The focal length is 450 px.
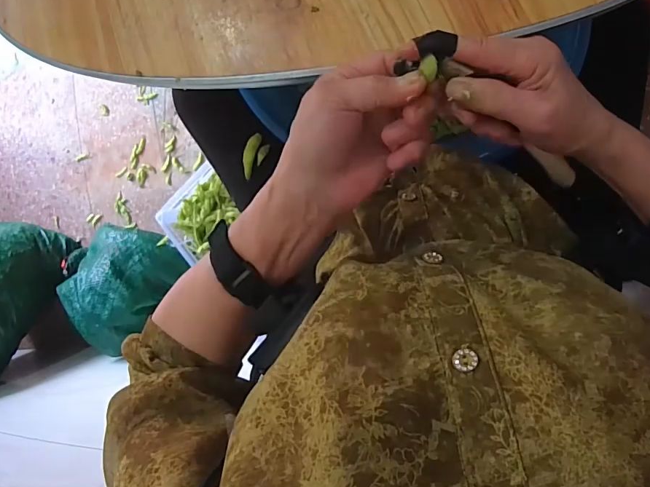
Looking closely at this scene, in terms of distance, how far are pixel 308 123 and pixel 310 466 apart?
19.0 cm

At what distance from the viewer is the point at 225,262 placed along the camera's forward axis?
29.8cm

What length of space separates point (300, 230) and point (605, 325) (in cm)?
19.1

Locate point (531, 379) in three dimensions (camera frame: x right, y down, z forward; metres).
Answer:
(0.090, 0.061, 0.176)

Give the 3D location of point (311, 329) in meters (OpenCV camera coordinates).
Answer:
(-0.007, 0.045, 0.232)

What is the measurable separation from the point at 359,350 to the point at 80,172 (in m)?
1.343

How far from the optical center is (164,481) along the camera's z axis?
0.702ft

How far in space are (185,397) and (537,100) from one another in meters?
0.297

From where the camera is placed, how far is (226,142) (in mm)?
535

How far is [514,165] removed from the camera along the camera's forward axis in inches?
17.27

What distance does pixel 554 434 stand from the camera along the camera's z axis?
157mm

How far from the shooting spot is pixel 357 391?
0.639 feet

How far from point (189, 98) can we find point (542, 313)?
1.598 feet

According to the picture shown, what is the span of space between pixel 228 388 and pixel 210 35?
27.2 centimetres

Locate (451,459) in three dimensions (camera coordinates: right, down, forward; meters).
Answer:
(0.055, 0.097, 0.179)

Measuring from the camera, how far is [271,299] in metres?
0.292

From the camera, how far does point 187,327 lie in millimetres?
309

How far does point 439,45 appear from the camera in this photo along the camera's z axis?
23.4 cm
